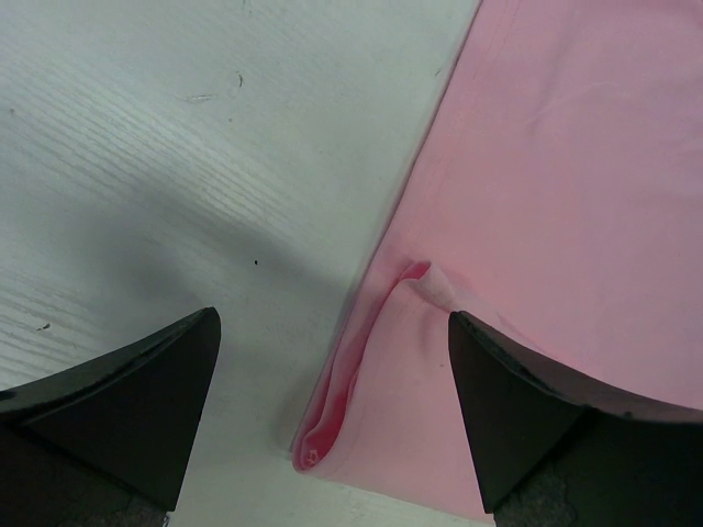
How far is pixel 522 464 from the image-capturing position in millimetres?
86

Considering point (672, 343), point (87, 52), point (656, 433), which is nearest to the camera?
point (656, 433)

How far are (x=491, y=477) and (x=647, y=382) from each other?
0.255m

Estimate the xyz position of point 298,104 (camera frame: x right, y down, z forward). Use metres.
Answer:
(-0.020, -0.065, 0.171)

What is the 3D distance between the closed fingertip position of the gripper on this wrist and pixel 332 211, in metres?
0.053

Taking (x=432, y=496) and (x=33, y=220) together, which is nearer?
(x=33, y=220)

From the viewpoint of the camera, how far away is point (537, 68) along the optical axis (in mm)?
217

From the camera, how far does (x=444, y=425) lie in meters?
0.223

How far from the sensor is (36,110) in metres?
0.137

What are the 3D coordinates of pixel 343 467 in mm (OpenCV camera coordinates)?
(-3, 93, 201)

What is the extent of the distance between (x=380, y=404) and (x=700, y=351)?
26.8 centimetres

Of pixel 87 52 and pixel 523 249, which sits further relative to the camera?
pixel 523 249

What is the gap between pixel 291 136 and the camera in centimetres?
17.2

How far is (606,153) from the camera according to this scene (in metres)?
0.246

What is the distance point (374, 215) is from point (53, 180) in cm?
12.0

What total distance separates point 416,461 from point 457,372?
4.07 inches

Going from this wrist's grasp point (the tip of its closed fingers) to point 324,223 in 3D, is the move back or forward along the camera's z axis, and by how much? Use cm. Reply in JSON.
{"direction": "forward", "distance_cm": 3.3}

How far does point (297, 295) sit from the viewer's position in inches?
7.16

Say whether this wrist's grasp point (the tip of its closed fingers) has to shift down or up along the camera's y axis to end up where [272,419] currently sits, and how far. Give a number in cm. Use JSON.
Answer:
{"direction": "down", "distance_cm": 4.8}

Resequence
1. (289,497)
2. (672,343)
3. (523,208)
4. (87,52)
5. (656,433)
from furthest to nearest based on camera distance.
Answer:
(672,343) → (523,208) → (289,497) → (87,52) → (656,433)

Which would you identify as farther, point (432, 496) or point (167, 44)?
point (432, 496)

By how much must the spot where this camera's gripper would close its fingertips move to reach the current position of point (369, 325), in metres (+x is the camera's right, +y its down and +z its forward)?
(0.014, 0.009, 0.047)

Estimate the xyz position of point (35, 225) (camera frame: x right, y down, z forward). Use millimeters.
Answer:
(-103, -14, 141)

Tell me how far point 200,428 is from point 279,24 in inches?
6.34

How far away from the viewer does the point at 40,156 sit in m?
0.138

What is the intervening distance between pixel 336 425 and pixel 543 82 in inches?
7.81

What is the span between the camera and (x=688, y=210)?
0.936 feet
